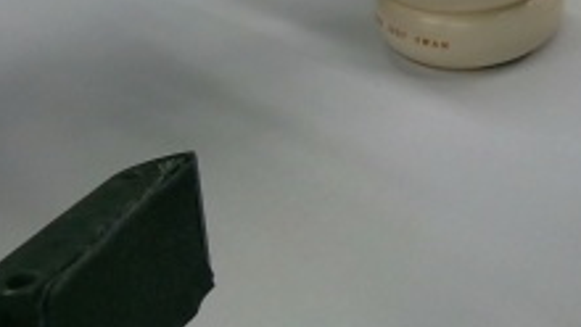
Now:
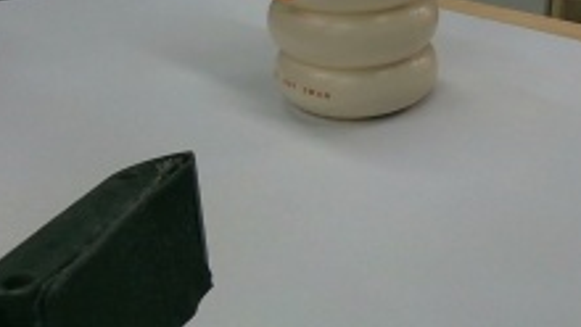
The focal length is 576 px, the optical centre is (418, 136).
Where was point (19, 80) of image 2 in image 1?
[99, 41]
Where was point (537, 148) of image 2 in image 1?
out of view
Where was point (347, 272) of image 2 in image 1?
[507, 269]
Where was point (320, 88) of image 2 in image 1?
[434, 36]
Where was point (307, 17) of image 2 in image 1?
out of view
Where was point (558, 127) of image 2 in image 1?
out of view
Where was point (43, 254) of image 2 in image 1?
on the gripper
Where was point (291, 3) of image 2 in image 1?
out of view
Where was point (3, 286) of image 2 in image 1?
on the gripper
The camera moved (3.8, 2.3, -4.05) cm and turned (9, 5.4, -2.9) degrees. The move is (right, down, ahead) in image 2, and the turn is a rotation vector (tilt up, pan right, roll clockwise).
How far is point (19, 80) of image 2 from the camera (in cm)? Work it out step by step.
Match in image 1: (99, 41)
Lens distortion: small
Without the rotation = (99, 41) rotated by (-9, -5.4, 2.9) degrees = (33, 111)
Shift in y = 111 − 80 = 31 px
Pixels from centre = 111 − 136 = -25 px
Depth = (focal length × move down − pixels from centre × move ahead) / shift = (576 × 2.3 − (-25) × (-4.05)) / 31 = (1324.8 − 101.25) / 31 = 1223.55 / 31 = 39.5 cm
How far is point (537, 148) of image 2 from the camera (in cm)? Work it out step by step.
Match in image 1: out of view, so can't triangulate
Depth ≈ 31.5 cm
